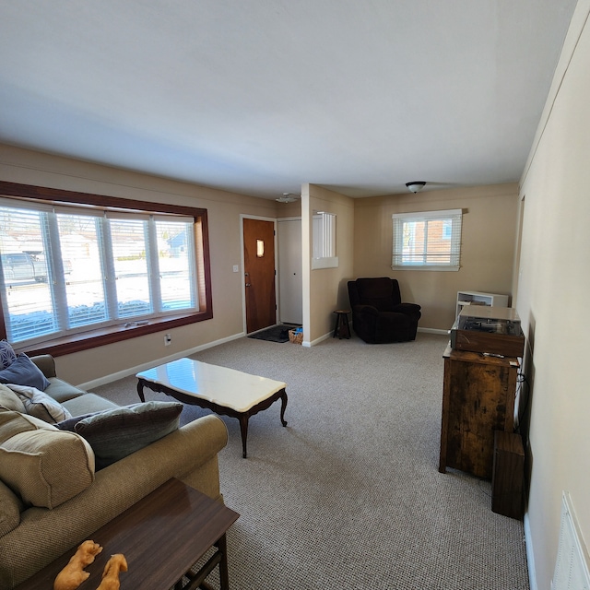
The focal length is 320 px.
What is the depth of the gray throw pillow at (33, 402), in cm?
168.0
